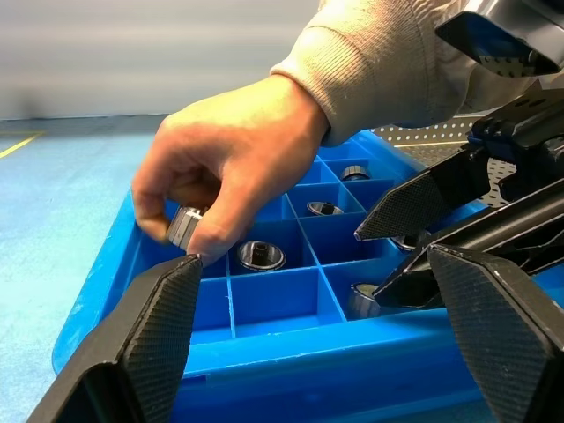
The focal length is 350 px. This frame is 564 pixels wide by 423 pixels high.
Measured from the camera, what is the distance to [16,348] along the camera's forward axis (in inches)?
8.09

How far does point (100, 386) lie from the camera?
0.059m

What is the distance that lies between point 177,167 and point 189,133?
0.93 inches

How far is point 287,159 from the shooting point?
7.29 inches

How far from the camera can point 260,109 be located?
18.0 cm

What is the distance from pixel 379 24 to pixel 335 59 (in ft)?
0.097

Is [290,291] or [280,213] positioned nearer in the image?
[290,291]

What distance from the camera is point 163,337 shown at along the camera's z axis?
0.074 meters

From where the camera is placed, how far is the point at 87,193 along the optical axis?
0.392 meters

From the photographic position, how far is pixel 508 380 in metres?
0.069

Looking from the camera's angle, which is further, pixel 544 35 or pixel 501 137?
pixel 501 137

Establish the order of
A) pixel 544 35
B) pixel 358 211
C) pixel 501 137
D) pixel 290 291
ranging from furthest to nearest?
pixel 358 211, pixel 290 291, pixel 501 137, pixel 544 35

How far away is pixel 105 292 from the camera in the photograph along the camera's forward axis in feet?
0.488

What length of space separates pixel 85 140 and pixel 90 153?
0.075m

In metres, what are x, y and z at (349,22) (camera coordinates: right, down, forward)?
(0.035, -0.102, 0.179)

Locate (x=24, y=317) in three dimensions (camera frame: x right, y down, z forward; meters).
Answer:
(-0.172, 0.067, 0.227)

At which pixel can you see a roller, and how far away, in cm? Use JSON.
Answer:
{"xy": [185, 226], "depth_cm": 19.3}

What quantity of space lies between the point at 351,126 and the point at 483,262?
134 millimetres
